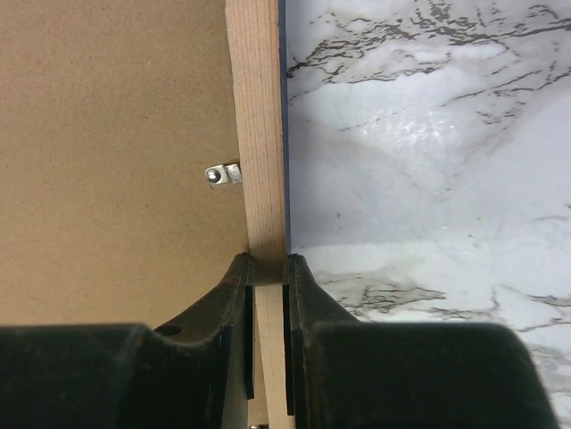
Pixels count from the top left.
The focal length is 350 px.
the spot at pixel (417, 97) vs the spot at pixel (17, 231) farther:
the spot at pixel (17, 231)
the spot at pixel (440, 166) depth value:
13.5 centimeters
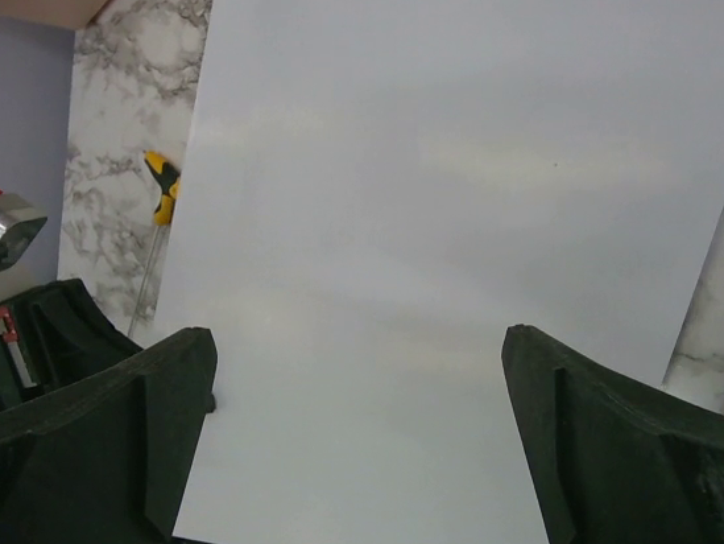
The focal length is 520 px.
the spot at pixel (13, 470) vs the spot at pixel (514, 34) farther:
the spot at pixel (514, 34)
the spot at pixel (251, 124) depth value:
41.5 centimeters
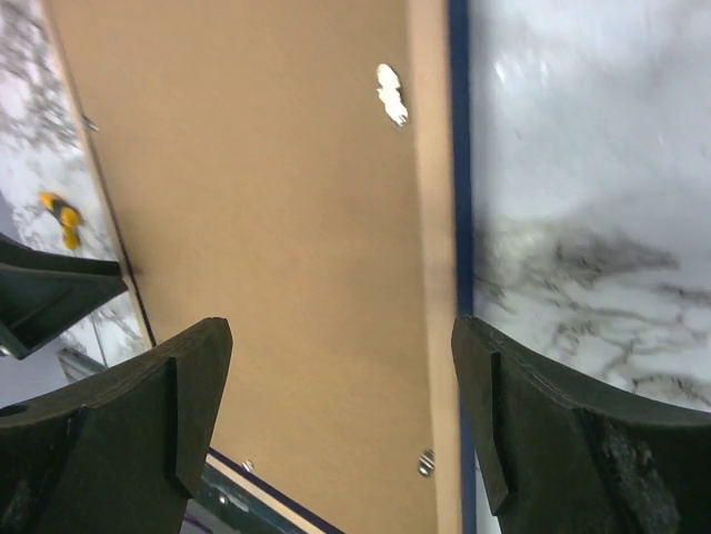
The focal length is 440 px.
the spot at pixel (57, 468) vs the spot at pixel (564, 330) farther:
the spot at pixel (564, 330)
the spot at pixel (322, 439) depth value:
30.7 centimeters
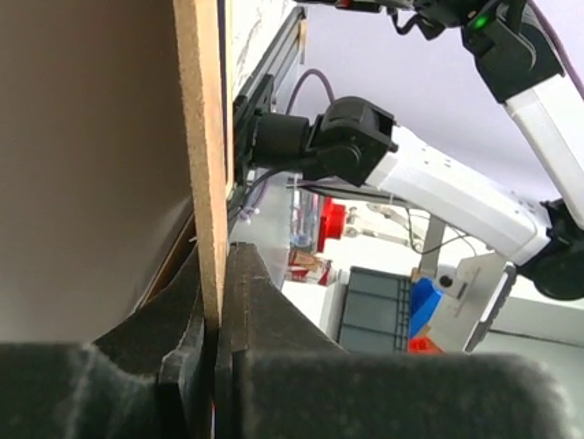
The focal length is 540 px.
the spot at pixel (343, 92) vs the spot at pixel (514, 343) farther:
the spot at pixel (514, 343)
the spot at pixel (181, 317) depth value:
9.0 centimeters
